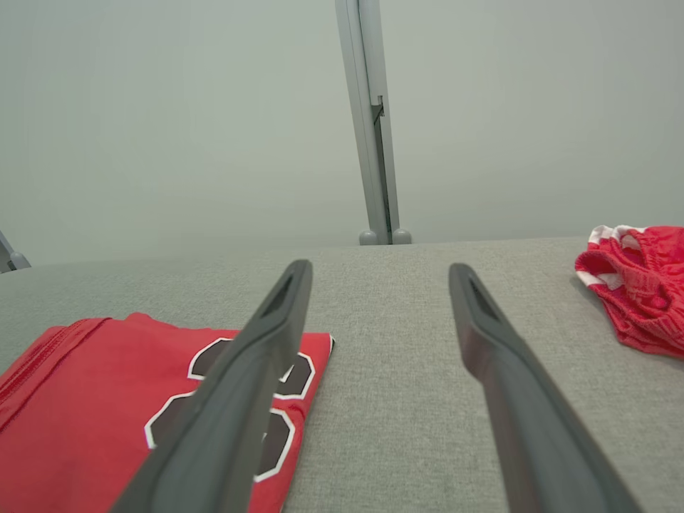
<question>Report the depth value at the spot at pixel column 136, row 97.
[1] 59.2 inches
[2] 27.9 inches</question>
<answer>[2]</answer>
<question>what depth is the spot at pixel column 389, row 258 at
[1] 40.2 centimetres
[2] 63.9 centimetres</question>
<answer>[1]</answer>
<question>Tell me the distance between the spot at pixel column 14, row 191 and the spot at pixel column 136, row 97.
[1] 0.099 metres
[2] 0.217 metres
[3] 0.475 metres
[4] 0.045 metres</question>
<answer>[3]</answer>
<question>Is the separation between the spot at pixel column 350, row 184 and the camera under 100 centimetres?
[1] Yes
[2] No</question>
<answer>[1]</answer>
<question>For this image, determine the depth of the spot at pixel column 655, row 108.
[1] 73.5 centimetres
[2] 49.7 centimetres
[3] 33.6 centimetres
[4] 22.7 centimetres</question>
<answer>[2]</answer>
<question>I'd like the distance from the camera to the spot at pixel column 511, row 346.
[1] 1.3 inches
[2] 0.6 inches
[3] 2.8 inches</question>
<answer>[3]</answer>
